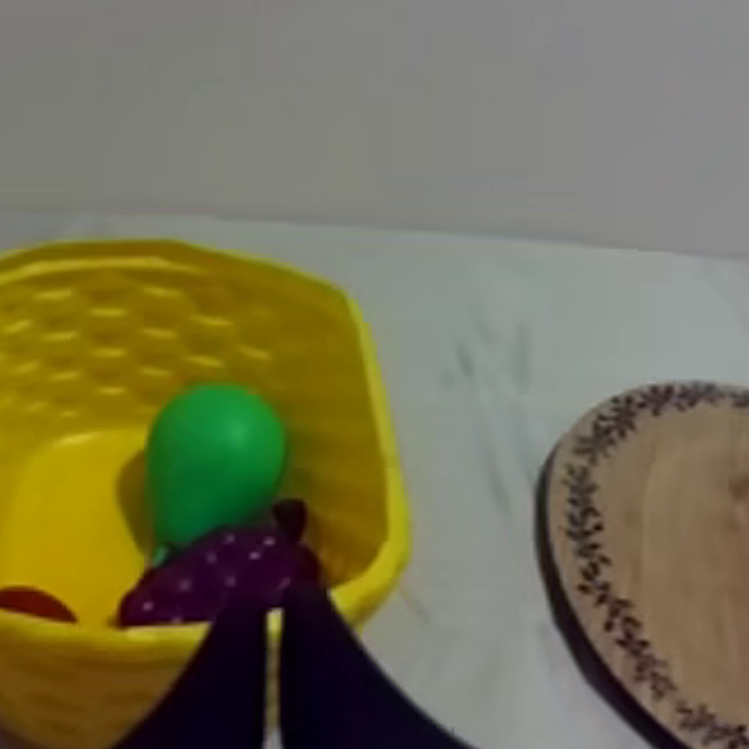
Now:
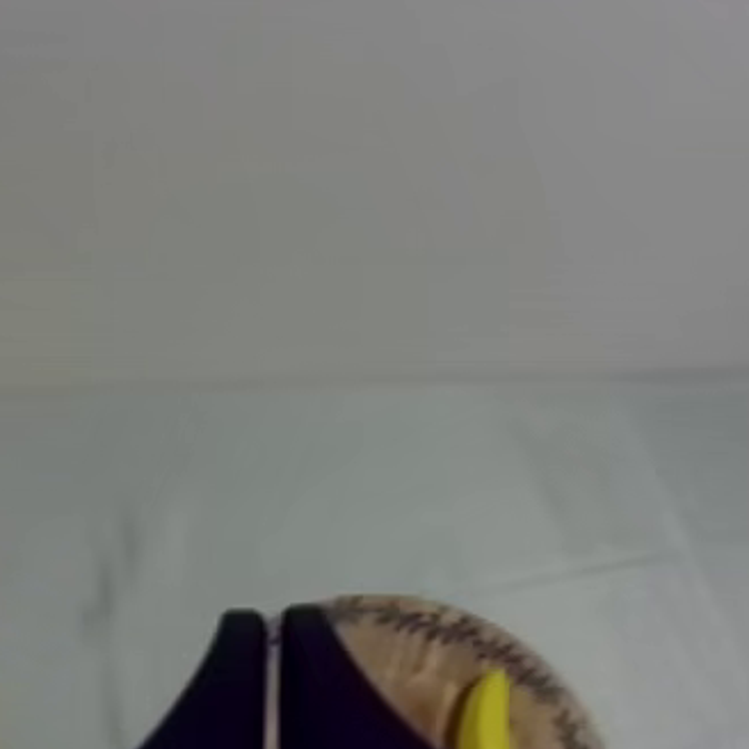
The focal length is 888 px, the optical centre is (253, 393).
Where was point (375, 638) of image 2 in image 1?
[736, 418]
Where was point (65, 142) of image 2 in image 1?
out of view
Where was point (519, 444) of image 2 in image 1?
out of view
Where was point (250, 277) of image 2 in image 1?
[574, 87]
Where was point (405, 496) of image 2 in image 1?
[734, 327]
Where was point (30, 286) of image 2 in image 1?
[371, 74]
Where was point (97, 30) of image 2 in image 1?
out of view
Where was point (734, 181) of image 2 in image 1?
out of view
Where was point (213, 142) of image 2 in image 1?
out of view
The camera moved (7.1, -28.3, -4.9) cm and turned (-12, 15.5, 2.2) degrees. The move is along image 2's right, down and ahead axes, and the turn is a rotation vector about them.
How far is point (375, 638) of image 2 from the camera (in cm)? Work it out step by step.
Match in image 1: (736, 418)
Lens distortion: too large to triangulate
Depth by eye ≈ 61.2 cm
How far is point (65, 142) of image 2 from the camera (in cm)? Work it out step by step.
Match in image 1: out of view, so can't triangulate
Depth by eye ≈ 53.0 cm
